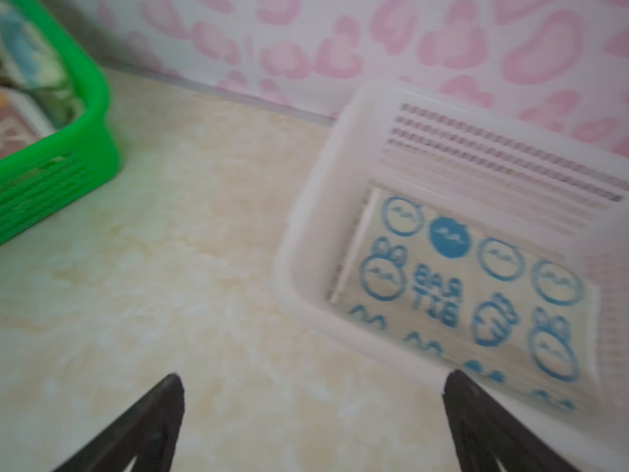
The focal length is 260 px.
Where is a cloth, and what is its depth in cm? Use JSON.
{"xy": [486, 308], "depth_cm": 27.4}
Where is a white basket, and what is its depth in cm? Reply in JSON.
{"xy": [594, 207], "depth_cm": 29.3}
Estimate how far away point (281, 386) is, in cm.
25.3
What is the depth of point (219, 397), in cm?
24.5
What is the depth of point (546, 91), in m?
0.321
